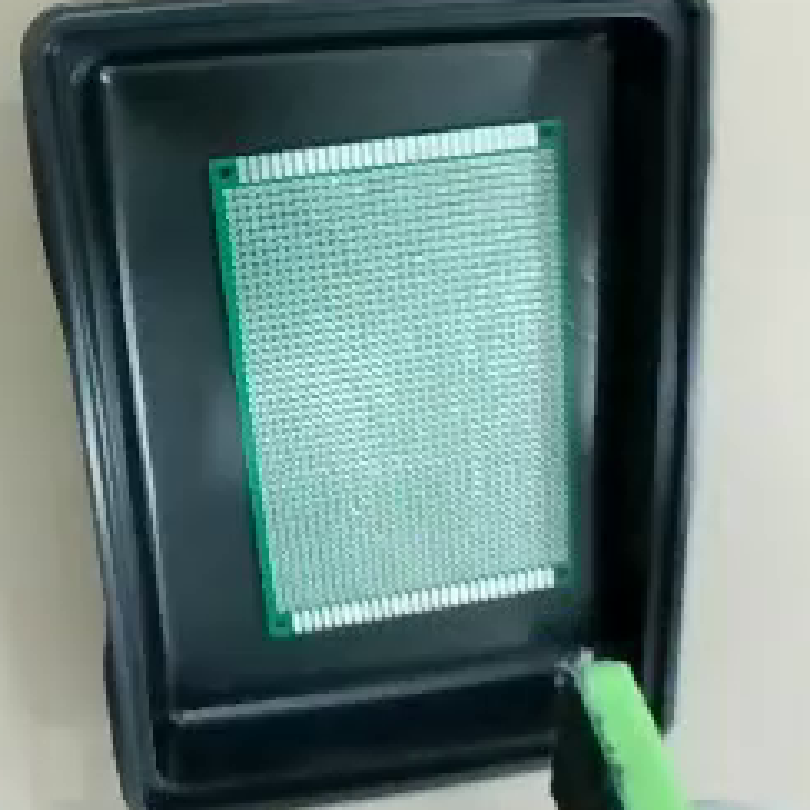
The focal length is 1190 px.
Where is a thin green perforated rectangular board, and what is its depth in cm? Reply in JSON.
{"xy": [390, 270], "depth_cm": 26.6}
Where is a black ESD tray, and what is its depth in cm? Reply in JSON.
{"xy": [237, 718], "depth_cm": 29.0}
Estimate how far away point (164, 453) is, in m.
0.27
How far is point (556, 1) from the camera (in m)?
0.22
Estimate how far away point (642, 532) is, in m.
0.27
